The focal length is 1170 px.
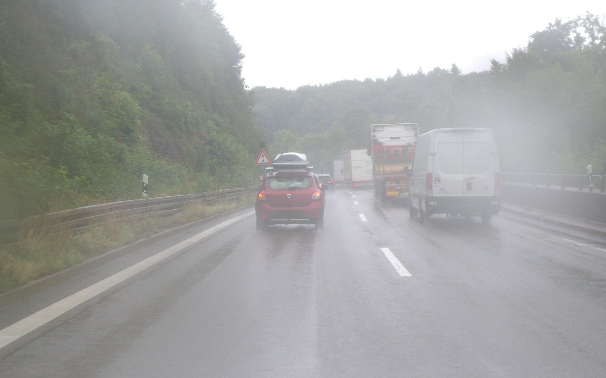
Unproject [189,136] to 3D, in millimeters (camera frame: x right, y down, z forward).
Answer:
(-7377, -3370, 75335)

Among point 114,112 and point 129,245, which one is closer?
point 129,245

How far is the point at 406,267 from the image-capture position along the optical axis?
58.3 ft

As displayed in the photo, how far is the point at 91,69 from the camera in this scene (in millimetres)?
43730

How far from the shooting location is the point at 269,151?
79.4 meters

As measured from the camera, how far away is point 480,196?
29.7 metres

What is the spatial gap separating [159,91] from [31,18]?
3058 cm

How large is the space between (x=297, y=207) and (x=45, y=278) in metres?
13.6

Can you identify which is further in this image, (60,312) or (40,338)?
(60,312)

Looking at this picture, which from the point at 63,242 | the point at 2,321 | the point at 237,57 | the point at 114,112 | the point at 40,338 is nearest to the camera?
the point at 40,338

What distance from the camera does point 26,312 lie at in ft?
41.8

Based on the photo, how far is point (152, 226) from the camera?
27104 millimetres

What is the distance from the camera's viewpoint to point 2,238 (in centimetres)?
1536

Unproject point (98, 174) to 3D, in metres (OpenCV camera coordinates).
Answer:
(-5.95, -0.42, 33.89)

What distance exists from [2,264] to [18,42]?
853 inches

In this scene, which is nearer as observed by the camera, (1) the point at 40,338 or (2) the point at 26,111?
(1) the point at 40,338

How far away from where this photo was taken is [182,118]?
74985 millimetres

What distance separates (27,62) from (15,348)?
26.1 m

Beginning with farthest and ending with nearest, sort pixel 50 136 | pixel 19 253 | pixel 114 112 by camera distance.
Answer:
pixel 114 112 → pixel 50 136 → pixel 19 253

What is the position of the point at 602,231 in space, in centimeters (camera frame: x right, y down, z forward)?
(667, 94, 2602)

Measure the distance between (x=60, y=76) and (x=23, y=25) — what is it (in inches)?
88.0

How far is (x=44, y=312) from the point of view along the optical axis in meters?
12.5

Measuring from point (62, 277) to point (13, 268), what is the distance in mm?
1205
